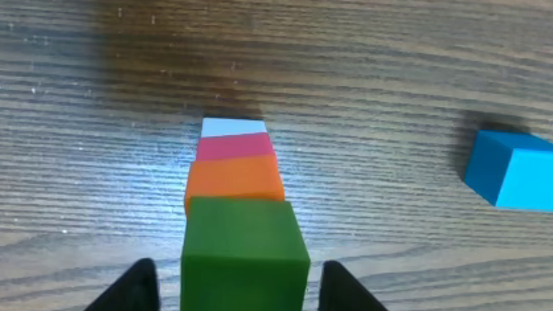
> I want to know how far the lone blue cube at column 519, row 167 is from the camera. Give it in centimetres.
18
> I want to know how far the green cube at column 242, row 278 is from the camera. Give it in centimetres.
8
> I want to know how far the orange cube at column 233, row 177 is from the camera. Give it in centimetres.
12
> I want to know how far pixel column 139, row 13 is from the camera. Give it in centimetres.
16
> I want to know how far pixel column 11, row 221 is from the camera. Give it in centimetres.
18
